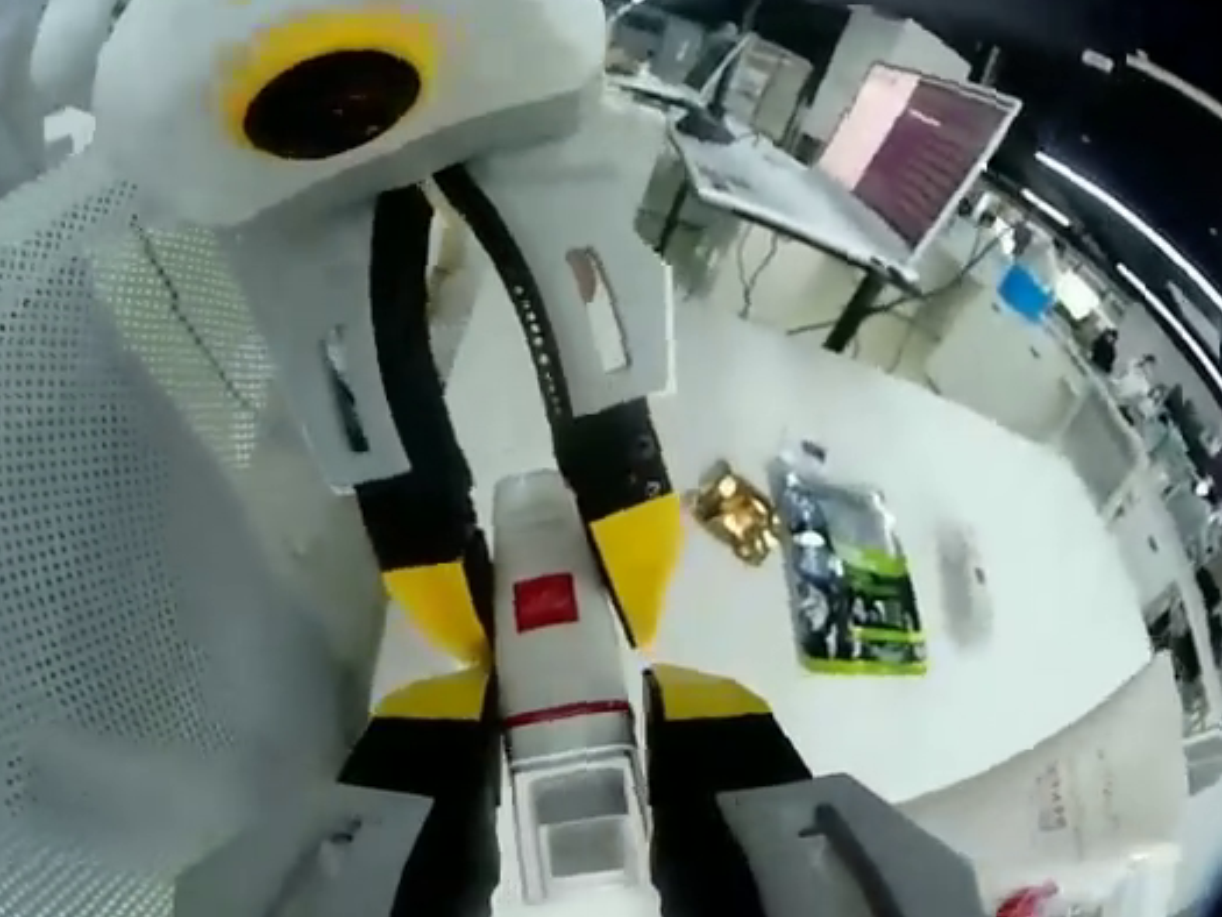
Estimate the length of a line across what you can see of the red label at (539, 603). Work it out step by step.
Actual size ≈ 1.4 cm
Opposite edges: (515, 608), (574, 596)
Apparent size = √((574 - 515)² + (608 - 596)²) = 60 px
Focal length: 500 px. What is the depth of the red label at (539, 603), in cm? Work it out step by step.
Depth = focal length × actual size / apparent size = 500 × 1.4 / 60 = 11.7 cm
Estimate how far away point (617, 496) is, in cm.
10.8
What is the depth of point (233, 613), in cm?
18.1
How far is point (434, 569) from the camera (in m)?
0.108
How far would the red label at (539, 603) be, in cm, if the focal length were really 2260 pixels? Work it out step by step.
Depth = focal length × actual size / apparent size = 2260 × 1.4 / 60 = 52.7 cm
